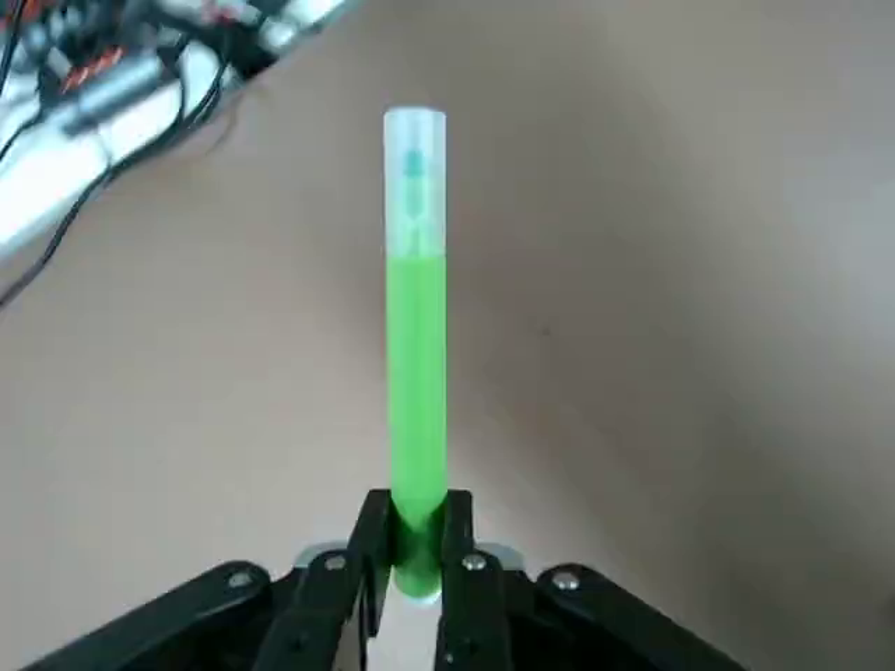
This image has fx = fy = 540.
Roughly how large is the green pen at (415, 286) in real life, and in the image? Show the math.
Actual size: about 12.5 cm
Endpoints: (415, 108), (417, 597)
Apparent size = sqrt((417 - 415)^2 + (597 - 108)^2) = 489 px
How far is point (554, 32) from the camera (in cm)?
42.4
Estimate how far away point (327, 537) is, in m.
0.413
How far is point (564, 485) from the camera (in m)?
0.411
